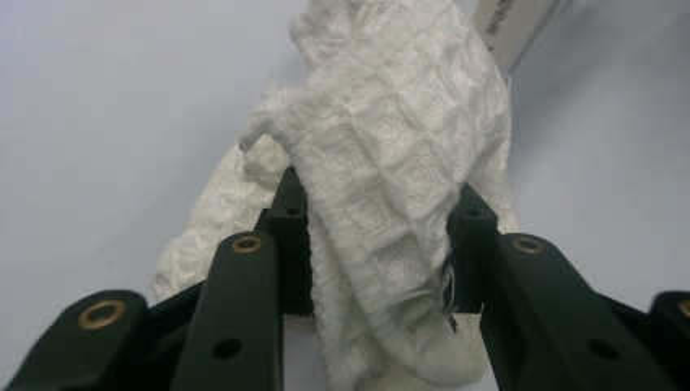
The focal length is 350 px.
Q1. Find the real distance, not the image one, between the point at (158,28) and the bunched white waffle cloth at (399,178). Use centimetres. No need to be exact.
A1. 21 cm

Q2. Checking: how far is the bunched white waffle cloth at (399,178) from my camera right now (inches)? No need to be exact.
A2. 3 in

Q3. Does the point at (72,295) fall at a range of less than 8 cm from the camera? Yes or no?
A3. no

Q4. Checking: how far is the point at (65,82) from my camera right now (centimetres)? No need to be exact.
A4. 20 cm

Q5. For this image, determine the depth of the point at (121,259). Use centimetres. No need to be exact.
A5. 15 cm

